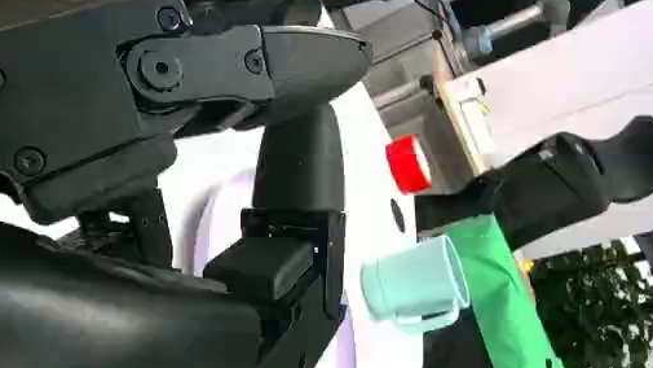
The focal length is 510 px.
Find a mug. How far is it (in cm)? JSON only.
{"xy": [415, 280], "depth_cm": 52.2}
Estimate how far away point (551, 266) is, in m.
3.805
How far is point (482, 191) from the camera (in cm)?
145.0
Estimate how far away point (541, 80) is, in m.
1.888
